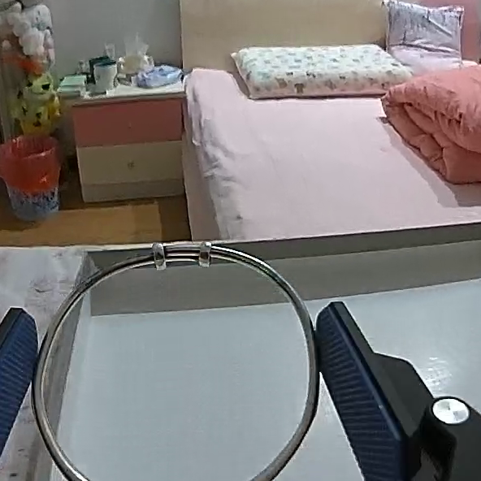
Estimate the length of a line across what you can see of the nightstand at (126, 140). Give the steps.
Real size ~ 47.2 cm
Edge pixels: (122, 84), (131, 199)
Apparent size = sqrt((131 - 122)**2 + (199 - 84)**2) = 115 px
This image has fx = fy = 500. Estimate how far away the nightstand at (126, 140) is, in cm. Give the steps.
Distance from the camera = focal length * real size / apparent size = 500 * 47.2 / 115 = 205.2 cm
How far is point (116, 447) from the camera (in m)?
0.218
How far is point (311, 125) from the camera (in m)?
1.510
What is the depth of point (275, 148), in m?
1.367
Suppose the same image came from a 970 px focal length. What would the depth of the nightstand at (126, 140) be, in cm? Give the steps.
Distance from the camera = focal length * real size / apparent size = 970 * 47.2 / 115 = 398.1 cm
